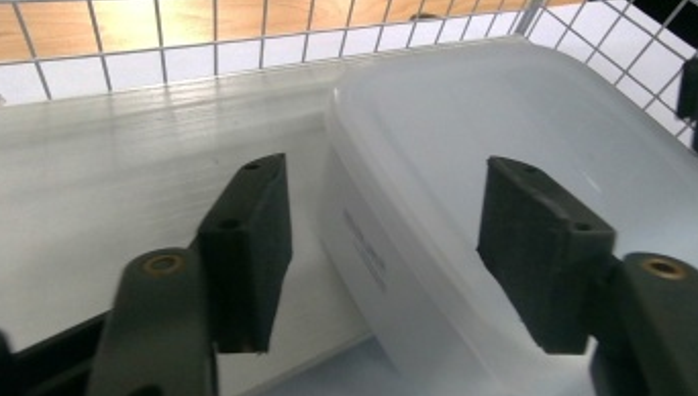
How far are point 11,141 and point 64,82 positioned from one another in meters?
0.05

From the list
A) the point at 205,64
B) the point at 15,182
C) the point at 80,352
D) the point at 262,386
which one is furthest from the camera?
the point at 205,64

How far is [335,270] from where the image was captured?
0.572ft

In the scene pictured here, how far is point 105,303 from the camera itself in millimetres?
148

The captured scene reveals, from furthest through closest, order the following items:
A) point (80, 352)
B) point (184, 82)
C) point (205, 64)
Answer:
point (205, 64) → point (184, 82) → point (80, 352)

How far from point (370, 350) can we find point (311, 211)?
0.203 ft

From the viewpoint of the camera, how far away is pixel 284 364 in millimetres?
147

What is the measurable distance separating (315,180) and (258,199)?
12.0 centimetres

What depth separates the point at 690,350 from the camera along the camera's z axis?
0.06 metres

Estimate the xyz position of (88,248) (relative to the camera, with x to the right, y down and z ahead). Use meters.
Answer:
(-0.093, 0.018, 0.160)

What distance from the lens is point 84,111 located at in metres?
0.21

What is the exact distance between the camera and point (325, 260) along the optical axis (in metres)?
0.18

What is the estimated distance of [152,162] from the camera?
7.58 inches

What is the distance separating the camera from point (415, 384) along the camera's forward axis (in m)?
0.17

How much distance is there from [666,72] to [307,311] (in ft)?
1.47

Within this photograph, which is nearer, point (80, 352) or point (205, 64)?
point (80, 352)

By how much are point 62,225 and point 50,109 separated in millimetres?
70

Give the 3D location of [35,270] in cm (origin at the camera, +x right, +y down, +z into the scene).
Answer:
(-10.6, 2.5, 15.1)

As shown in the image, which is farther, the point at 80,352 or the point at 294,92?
the point at 294,92

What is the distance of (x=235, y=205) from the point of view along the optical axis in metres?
0.08

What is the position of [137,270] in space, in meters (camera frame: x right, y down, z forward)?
(-0.033, 0.011, 0.070)

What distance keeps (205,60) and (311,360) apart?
186 mm

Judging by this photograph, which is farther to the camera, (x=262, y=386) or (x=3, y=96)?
(x=3, y=96)
